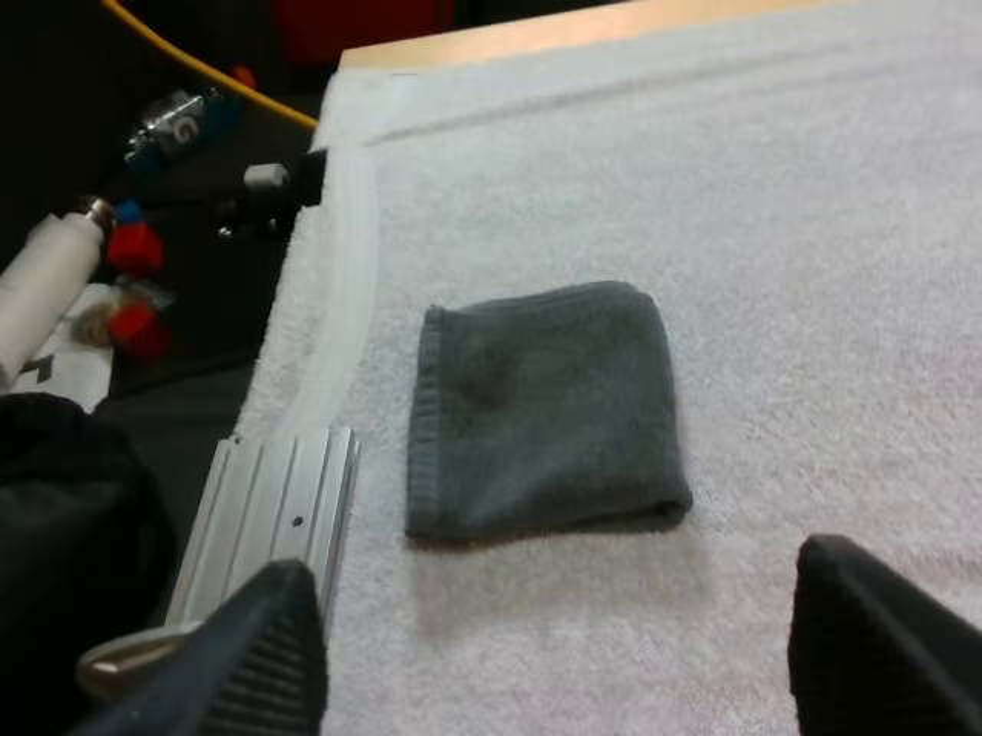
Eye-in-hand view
How far into the scene is the cloth seen at (543, 422), counting from the camera (metres)?
Answer: The distance from the camera to the cloth seen at (543, 422) is 0.478 meters.
To pick up the cloth seen at (543, 422), how wide is it across (metres)?
Answer: For the cloth seen at (543, 422), the width is 0.134 meters.
